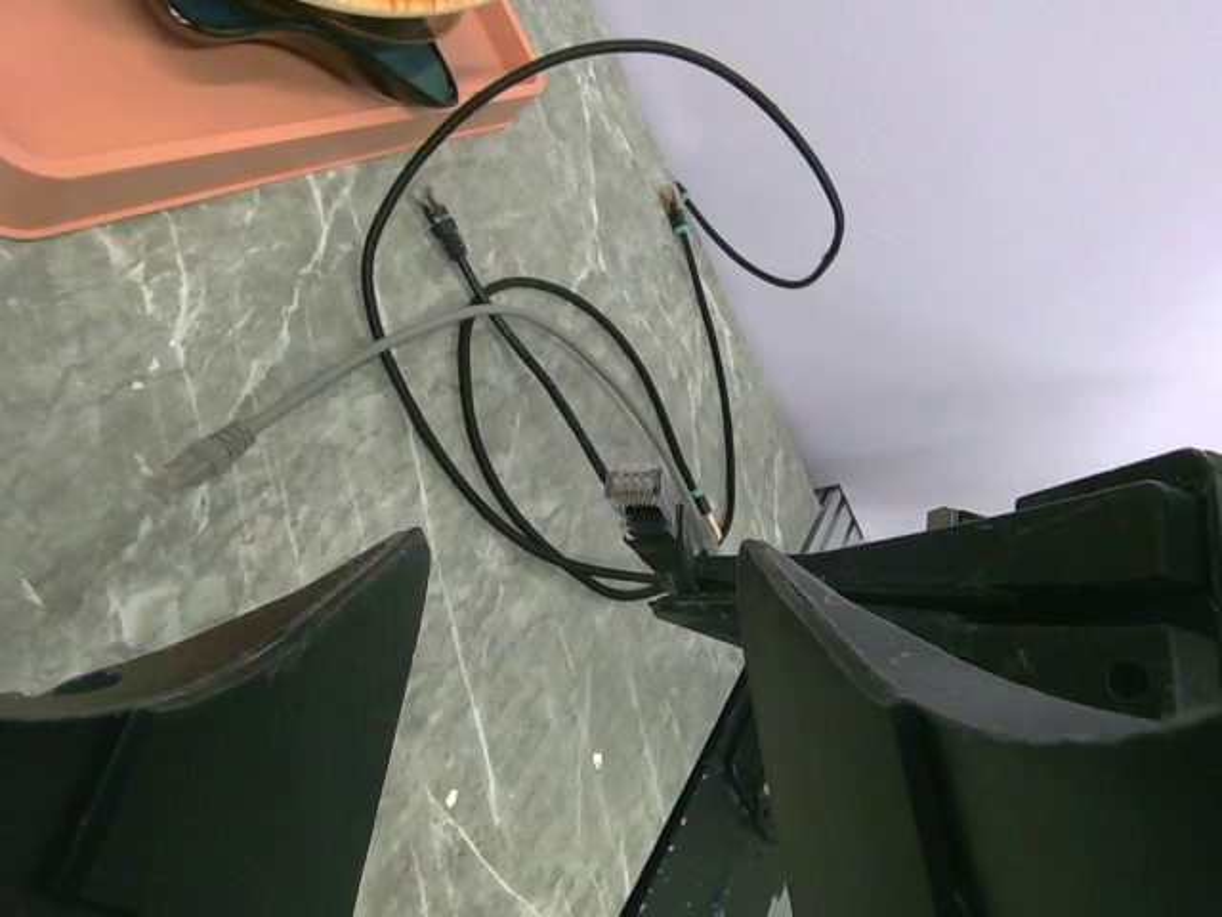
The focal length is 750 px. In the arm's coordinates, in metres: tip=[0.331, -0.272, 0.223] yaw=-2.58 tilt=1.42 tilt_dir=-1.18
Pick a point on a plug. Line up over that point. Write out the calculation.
Plug: at (636, 491)
Where the gripper would land: (164, 671)
Error right in the image: about 0.003 m
Error up in the image: about 0.011 m
Image right, in the arm's axes = (cos(yaw), sin(yaw)) = (cos(-2.58), sin(-2.58)) = (-0.846, -0.533)
Image up, in the arm's axes = (-sin(yaw), cos(yaw)) = (0.533, -0.846)
Move = error right * image right + error up * image up = 0.003 * (-0.846, -0.533) + 0.011 * (0.533, -0.846) = (0.003, -0.011) m
Target = tip + move = (0.331, -0.272) + (0.003, -0.011) = (0.334, -0.283) m
Distance to move = sqrt(0.003^2 + (-0.011)^2) = 0.011 m
Lined up already (within 0.02 m)? 0.011 < 0.02, so yes
